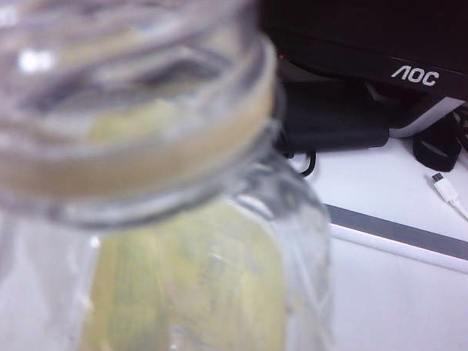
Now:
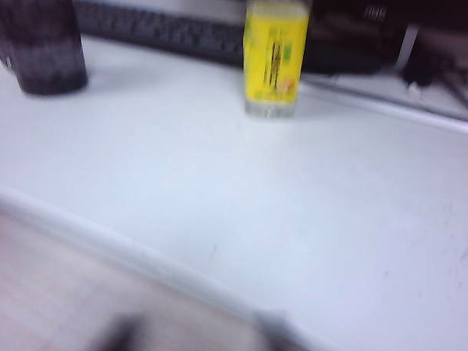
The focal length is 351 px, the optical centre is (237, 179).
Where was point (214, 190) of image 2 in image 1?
out of view
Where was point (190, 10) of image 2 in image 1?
out of view
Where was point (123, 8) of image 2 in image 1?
out of view
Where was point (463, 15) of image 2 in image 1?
out of view
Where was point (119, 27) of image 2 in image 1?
out of view
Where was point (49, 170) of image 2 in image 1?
out of view
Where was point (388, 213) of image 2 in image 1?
out of view
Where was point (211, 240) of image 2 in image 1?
out of view
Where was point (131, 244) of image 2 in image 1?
out of view
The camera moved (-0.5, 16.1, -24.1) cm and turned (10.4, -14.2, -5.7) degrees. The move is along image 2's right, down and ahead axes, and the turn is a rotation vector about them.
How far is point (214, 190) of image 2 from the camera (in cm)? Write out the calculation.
Same point in image 1: out of view, so can't triangulate
Depth by eye ≈ 28.1 cm
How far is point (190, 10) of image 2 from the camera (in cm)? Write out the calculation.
Same point in image 1: out of view, so can't triangulate
Depth by eye ≈ 60.4 cm
